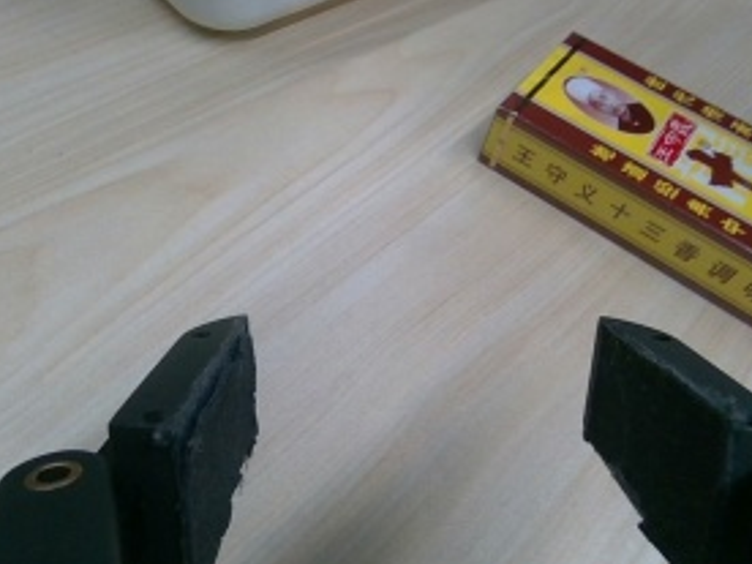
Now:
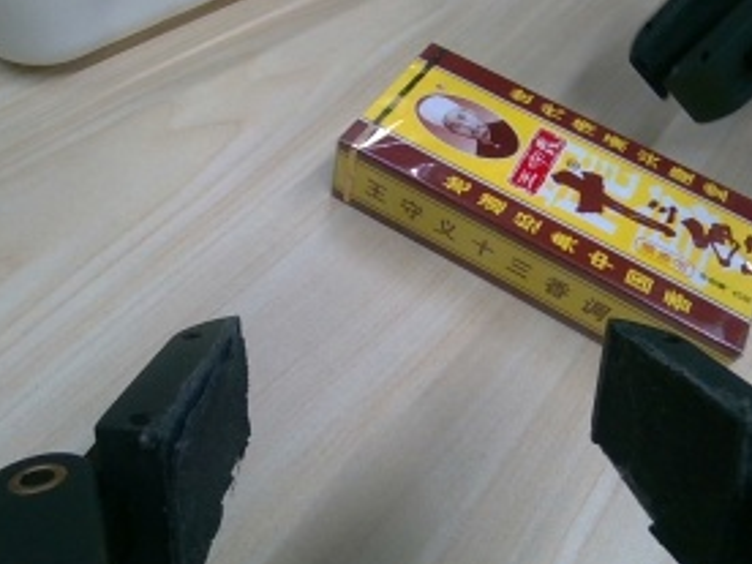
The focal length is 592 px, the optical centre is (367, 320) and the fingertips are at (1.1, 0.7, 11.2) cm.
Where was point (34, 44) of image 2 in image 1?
[226, 11]
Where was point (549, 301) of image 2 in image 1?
[675, 264]
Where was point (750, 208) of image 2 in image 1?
out of view
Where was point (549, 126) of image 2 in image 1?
[681, 110]
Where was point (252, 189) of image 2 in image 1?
[408, 149]
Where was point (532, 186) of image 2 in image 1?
[669, 160]
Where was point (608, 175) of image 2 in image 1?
[736, 156]
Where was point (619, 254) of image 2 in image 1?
[750, 223]
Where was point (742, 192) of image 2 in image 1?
out of view
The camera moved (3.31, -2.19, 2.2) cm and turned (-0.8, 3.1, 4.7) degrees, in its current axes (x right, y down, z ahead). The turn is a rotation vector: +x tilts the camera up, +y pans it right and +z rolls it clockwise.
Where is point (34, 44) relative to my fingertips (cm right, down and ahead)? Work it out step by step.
In image 1: (226, 11)
Lens distortion: small
With the camera's turn undone = (226, 11) rotated by (0.8, -3.1, -4.7) degrees = (165, 10)
Parallax in x = 165 − 34 = 131 px
Pixels from centre = 165 − 367 = -202 px
Depth = (focal length × move right − pixels from centre × move ahead) / parallax = (592 × 3.31 − (-202) × 2.2) / 131 = (1959.52 − (-444.4)) / 131 = 2403.92 / 131 = 18.4 cm
Right of the camera = (x − centre x) × depth / focal length = (34 − 367) × 18.4 / 592 = -10.3 cm
Down from the camera = (y − centre y) × depth / focal length = (44 − 320) × 18.4 / 592 = -8.6 cm
Offset = (right, down, depth) − fingertips = (-10.3, -8.6, 18.4) − (1.1, 0.7, 11.2) = (-11.4, -9.3, 7.2) cm
Is that point where the fingertips would close? no
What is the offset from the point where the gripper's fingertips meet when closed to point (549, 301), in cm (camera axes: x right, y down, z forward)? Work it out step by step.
In image 1: (675, 264)
Lens distortion: small
With the camera's turn undone = (675, 264) rotated by (0.8, -3.1, -4.7) degrees = (630, 234)
Parallax in x = 630 − 549 = 81 px
Pixels from centre = 630 − 367 = 263 px
Depth = (focal length × move right − pixels from centre × move ahead) / parallax = (592 × 3.31 − 263 × 2.2) / 81 = (1959.52 − 578.6) / 81 = 1380.92 / 81 = 17.0 cm
Right of the camera = (x − centre x) × depth / focal length = (549 − 367) × 17.0 / 592 = 5.2 cm
Down from the camera = (y − centre y) × depth / focal length = (301 − 320) × 17.0 / 592 = -0.5 cm
Offset = (right, down, depth) − fingertips = (5.2, -0.5, 17.0) − (1.1, 0.7, 11.2) = (4.1, -1.2, 5.8) cm
Is that point where the fingertips would close? no
